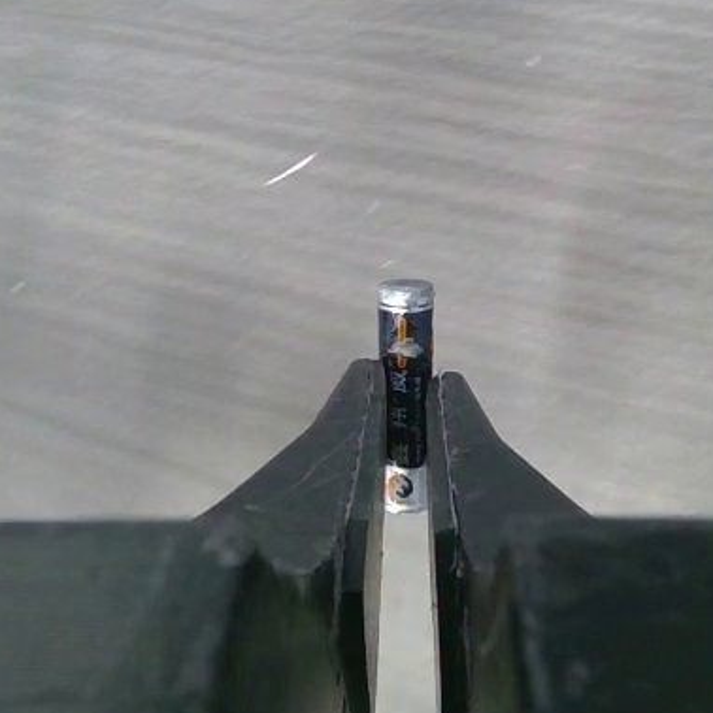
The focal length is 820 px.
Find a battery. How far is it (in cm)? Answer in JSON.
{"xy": [406, 293], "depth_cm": 14.0}
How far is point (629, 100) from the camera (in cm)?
31.4
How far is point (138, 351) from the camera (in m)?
0.382
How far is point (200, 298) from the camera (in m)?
0.372
